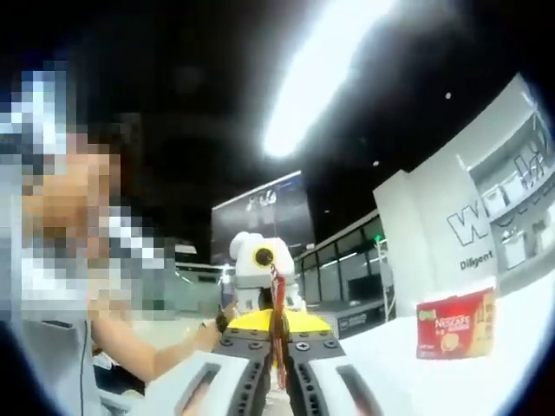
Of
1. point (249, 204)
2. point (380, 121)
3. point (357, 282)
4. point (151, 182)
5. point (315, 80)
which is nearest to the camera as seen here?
point (249, 204)

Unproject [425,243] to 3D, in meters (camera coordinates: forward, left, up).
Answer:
(1.880, -1.980, -0.263)

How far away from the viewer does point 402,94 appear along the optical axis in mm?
1275

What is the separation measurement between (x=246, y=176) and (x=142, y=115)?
1693 millimetres

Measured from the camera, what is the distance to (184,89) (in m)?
1.297

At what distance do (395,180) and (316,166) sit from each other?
132.2 cm

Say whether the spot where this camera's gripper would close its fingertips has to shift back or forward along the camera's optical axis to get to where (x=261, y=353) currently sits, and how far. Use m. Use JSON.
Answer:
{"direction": "back", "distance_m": 0.067}

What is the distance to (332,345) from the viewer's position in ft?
0.206

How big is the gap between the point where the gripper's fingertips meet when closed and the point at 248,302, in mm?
98

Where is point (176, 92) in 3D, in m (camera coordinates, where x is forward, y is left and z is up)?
(1.298, 1.048, 1.351)

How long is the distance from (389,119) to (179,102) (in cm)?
236.9

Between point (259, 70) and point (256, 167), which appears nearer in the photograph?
point (259, 70)

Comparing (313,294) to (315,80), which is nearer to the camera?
(315,80)

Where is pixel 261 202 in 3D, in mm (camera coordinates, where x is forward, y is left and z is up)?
(855, 80, 100)

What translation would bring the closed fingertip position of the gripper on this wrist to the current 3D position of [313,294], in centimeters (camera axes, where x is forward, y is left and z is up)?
(464.5, -96.0, -191.1)

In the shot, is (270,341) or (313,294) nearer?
(270,341)

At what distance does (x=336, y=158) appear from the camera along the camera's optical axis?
2.241 m

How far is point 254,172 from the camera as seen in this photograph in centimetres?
245.9

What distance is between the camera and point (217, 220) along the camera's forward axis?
3.281 feet

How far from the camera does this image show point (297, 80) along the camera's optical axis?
1219 mm

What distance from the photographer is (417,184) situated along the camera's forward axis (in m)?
2.151

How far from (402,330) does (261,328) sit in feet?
2.869

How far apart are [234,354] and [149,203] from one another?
3.622 meters

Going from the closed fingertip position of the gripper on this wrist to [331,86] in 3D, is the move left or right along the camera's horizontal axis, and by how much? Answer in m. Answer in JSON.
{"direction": "right", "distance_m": 0.508}

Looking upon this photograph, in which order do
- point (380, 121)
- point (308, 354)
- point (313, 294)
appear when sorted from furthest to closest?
point (313, 294), point (380, 121), point (308, 354)

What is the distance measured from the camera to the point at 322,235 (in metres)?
4.403

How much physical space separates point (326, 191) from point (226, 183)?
158.4 centimetres
